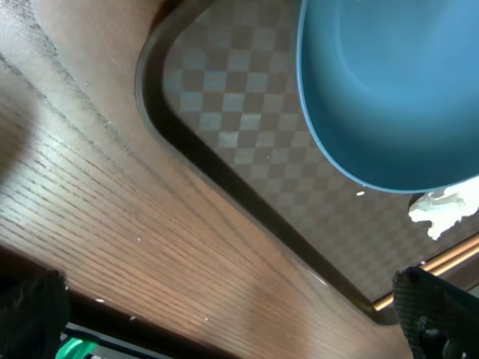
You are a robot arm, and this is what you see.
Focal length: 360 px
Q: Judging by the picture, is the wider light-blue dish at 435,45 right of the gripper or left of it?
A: Right
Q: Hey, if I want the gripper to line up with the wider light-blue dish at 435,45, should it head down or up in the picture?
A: Up
